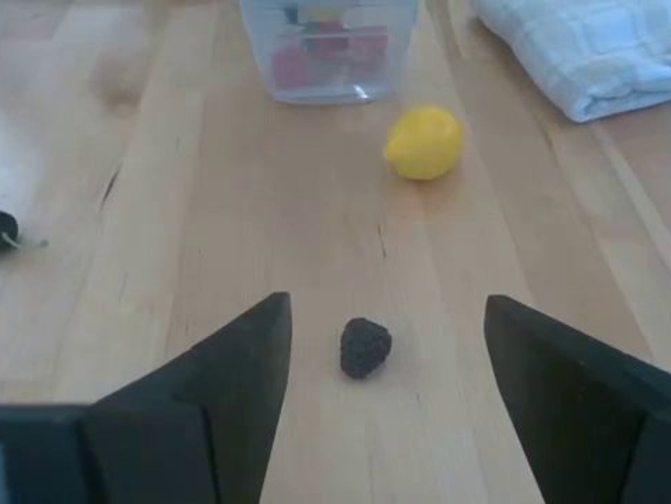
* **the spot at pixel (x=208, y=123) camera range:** 32 centimetres
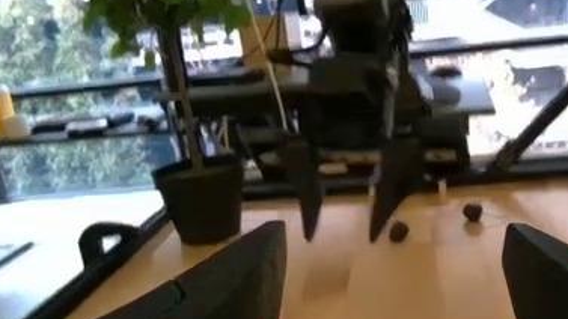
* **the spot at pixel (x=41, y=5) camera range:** 361 centimetres
